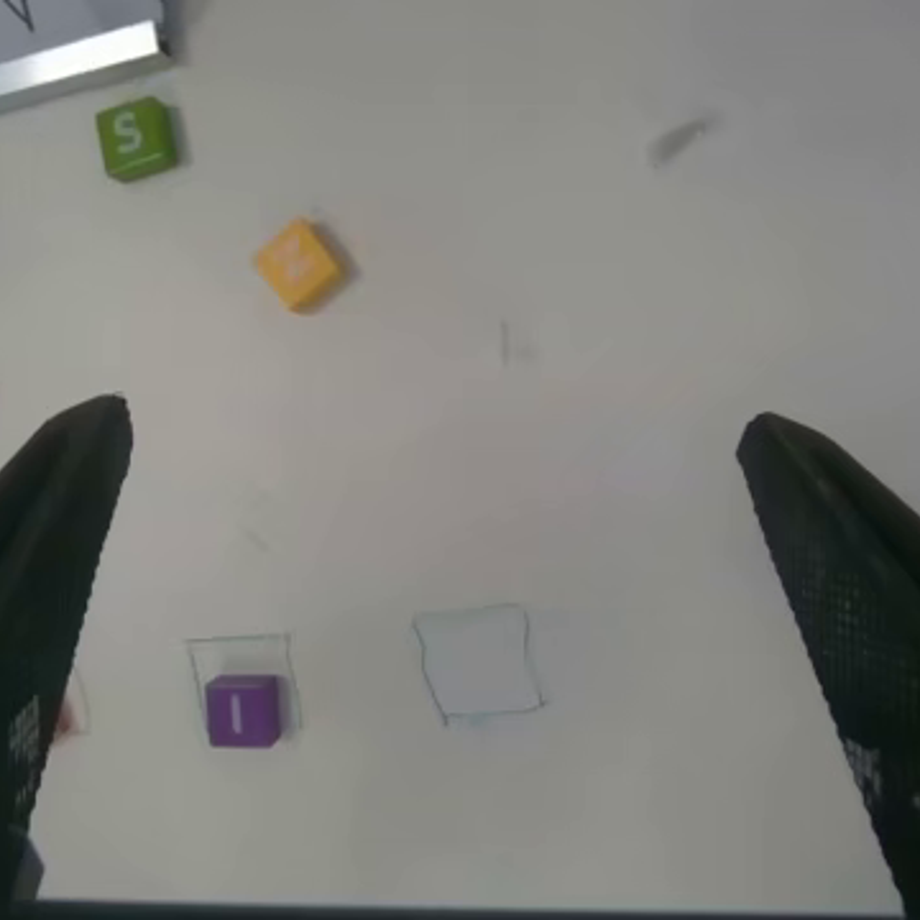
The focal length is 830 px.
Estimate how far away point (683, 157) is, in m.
0.33
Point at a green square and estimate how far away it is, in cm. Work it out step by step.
Position in the image: (134, 126)
Opposite edges: (129, 104), (144, 174)
Size in pixels = √((144 - 129)² + (174 - 104)²) = 72 px
True size ≈ 3.2 cm
Depth = focal length · true size / size in pixels = 830 · 3.2 / 72 = 36.9 cm
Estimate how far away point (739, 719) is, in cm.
33.8
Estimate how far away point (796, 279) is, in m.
0.33
